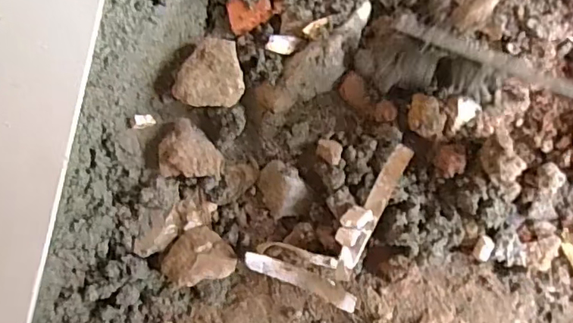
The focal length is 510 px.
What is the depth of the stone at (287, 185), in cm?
47.6
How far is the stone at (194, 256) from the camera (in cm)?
47.0
